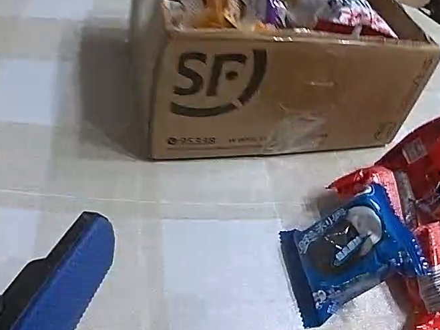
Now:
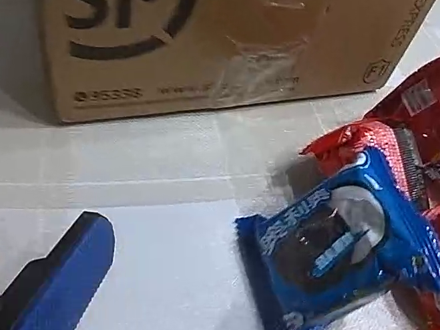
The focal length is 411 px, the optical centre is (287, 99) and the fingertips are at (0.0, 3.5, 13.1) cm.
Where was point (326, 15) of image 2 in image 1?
[349, 90]
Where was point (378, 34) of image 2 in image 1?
[387, 103]
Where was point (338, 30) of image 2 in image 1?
[356, 101]
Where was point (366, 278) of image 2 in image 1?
[369, 265]
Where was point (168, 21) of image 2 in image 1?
[241, 93]
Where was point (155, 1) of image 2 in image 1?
[235, 80]
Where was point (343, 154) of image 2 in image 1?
[357, 188]
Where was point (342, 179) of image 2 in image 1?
[355, 202]
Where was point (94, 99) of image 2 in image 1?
[181, 143]
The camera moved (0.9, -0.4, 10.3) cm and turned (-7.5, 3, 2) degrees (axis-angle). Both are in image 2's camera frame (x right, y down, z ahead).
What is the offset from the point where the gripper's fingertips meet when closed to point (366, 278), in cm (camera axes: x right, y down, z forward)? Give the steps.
Match in image 1: (369, 265)
Lens distortion: large, but it mostly cancels out here
With the camera's turn undone = (369, 265) rotated by (7.5, -3, -2) degrees = (348, 202)
Parallax in y = 202 - 278 = -76 px
Pixels from centre = 202 - 99 = 103 px
Depth = (focal length * move down - pixels from centre * move ahead) / parallax = (411 * (-0.4) - 103 * 10.3) / (-76) = (-164.4 - 1060.9) / (-76) = -1225.3 / (-76) = 16.1 cm
Right of the camera: about 3.4 cm
Down from the camera: about 7.7 cm
From the fingertips = (right, down, depth) - fingertips = (3.4, 7.7, 16.1) - (0.0, 3.5, 13.1) = (3.4, 4.2, 3.0) cm
Between the fingers? no
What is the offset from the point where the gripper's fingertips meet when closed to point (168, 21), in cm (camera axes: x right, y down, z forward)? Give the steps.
Match in image 1: (241, 93)
Lens distortion: too large to triangulate
Depth: about 19.8 cm
Right of the camera: about -6.0 cm
Down from the camera: about -4.0 cm
From the fingertips = (right, down, depth) - fingertips = (-6.0, -4.0, 19.8) - (0.0, 3.5, 13.1) = (-6.0, -7.5, 6.7) cm
Between the fingers? no
